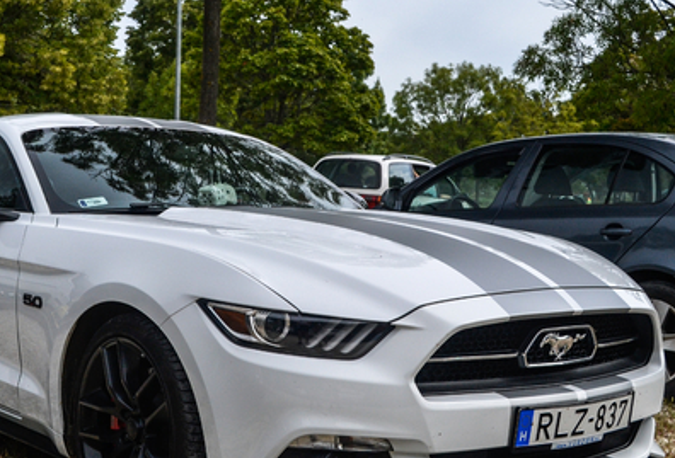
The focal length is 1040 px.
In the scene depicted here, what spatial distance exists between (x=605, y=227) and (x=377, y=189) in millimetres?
12266

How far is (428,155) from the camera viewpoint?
214 ft

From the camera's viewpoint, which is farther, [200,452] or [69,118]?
[69,118]

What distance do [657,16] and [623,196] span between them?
8821 mm

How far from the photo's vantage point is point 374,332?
301 centimetres

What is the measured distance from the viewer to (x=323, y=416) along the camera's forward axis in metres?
2.96

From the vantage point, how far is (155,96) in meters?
47.9

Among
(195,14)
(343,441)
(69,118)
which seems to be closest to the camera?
(343,441)

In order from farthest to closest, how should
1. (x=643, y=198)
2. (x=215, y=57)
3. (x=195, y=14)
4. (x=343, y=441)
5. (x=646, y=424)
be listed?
(x=195, y=14) → (x=215, y=57) → (x=643, y=198) → (x=646, y=424) → (x=343, y=441)

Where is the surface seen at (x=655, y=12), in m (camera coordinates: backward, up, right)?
(-14.33, 2.90, 4.25)

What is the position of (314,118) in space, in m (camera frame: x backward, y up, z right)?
(-40.79, 4.33, -0.91)

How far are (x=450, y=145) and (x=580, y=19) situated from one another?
49.1 metres

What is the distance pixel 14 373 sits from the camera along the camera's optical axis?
3926 mm

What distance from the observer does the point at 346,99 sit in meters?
41.0

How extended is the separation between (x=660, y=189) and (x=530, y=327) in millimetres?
3101

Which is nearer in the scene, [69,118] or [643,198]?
[69,118]

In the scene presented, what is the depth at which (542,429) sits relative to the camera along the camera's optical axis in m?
3.19

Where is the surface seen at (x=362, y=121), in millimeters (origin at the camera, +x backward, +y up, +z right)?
(-42207, 4328, 982)

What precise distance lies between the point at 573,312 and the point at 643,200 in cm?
299

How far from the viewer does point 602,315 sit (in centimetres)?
356

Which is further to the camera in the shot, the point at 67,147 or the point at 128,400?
the point at 67,147

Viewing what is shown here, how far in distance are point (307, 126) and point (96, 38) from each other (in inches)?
493

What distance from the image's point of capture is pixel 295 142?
4148cm
